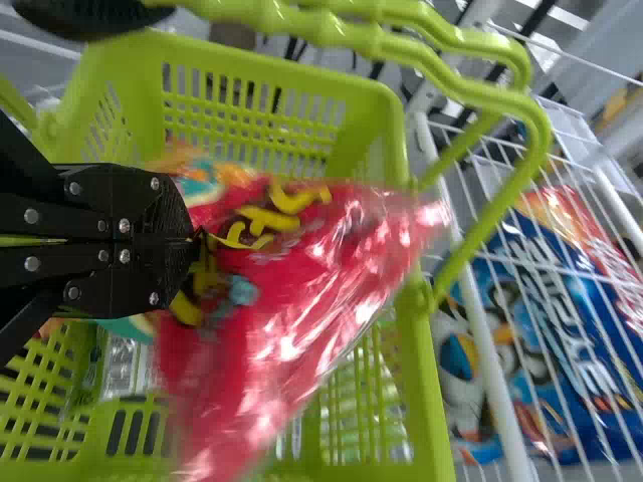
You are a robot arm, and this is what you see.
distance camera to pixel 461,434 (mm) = 425
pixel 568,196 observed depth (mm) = 441
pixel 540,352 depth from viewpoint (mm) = 381
